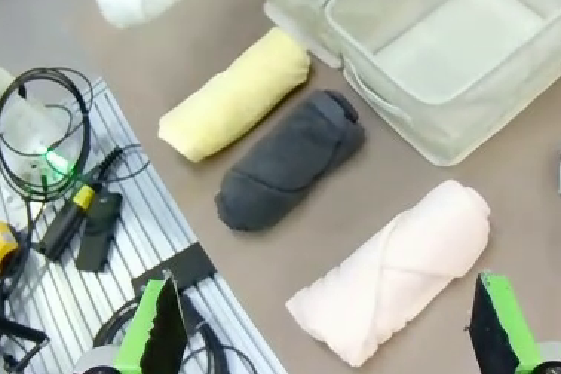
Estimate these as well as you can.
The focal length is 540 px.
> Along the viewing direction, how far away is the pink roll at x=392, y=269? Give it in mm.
It's about 514 mm away.
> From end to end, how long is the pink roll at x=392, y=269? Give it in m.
It's 0.221 m long.
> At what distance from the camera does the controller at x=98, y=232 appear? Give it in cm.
Depth: 89.3 cm.
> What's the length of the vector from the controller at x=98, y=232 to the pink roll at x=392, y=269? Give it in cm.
It's about 61.2 cm.
